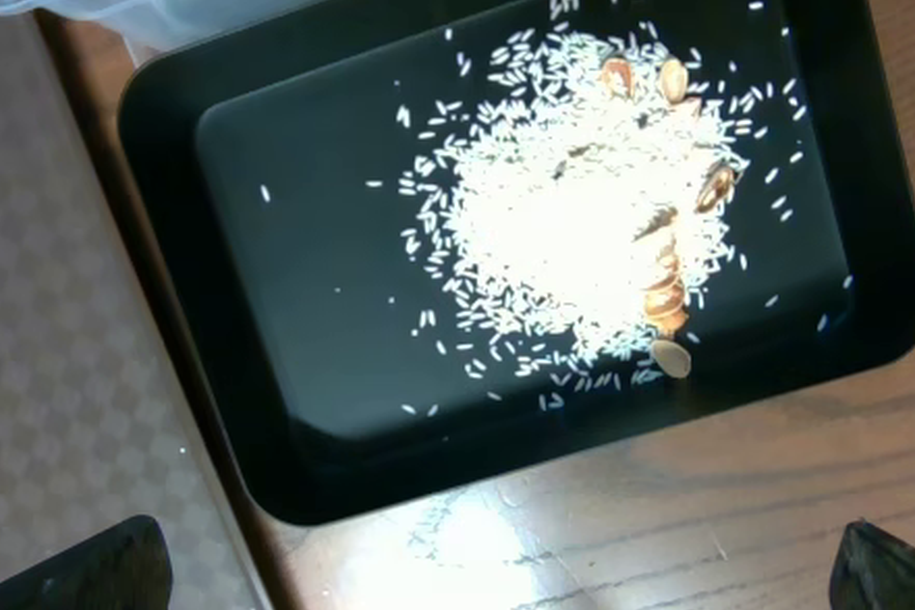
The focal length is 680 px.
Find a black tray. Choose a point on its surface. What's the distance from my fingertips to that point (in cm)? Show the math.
Where the fingertips would meet: pixel (490, 580), depth ≈ 9.5 cm
Black tray: pixel (260, 108), depth ≈ 28.3 cm
Forward = object depth - fingertip depth = 28.3 - 9.5 = 18.8 cm
Right of the fingertips ≈ -9.7 cm
Down from the fingertips ≈ -12.9 cm
Straight-line distance = √(forward² + right² + down²) = √(18.8² + (-9.7)² + (-12.9)²) = 24.8 cm
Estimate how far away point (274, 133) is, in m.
0.285
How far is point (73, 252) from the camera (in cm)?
29.5
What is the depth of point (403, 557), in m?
0.310
